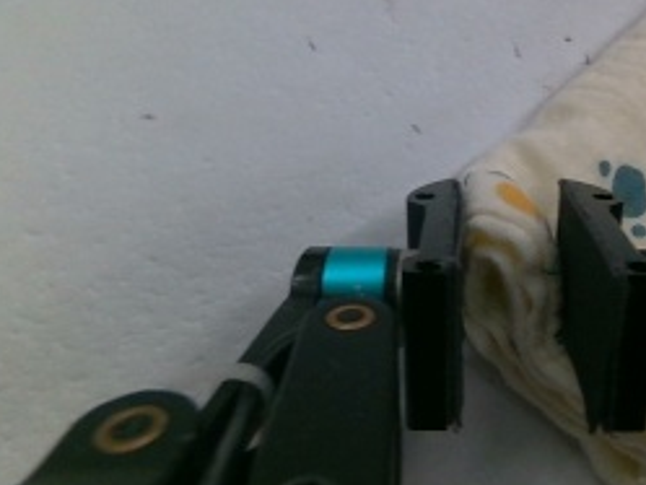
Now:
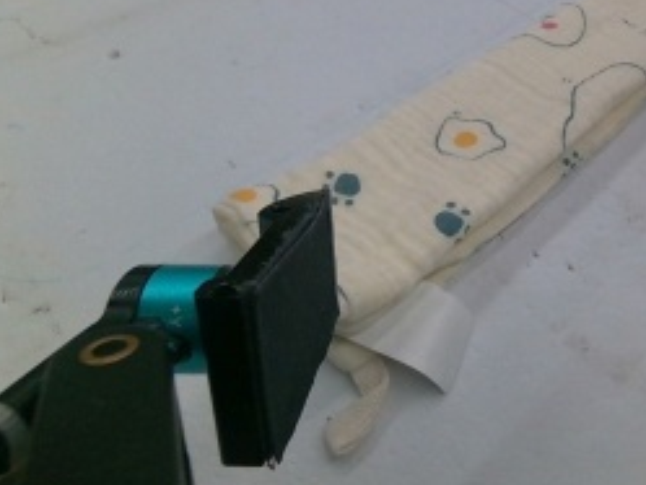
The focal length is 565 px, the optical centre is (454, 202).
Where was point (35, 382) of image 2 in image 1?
on the gripper
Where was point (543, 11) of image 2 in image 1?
out of view
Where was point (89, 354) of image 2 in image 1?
on the gripper
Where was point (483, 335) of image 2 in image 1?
hidden
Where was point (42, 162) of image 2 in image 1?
out of view
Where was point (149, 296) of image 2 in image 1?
on the gripper
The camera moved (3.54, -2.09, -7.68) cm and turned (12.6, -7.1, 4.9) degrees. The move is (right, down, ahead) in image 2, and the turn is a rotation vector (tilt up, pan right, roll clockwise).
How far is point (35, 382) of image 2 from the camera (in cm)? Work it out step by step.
Match in image 1: it moves with the camera, so can't triangulate
Depth ≈ 6.4 cm
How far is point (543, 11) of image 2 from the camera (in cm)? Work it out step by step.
Match in image 1: out of view, so can't triangulate
Depth ≈ 34.2 cm
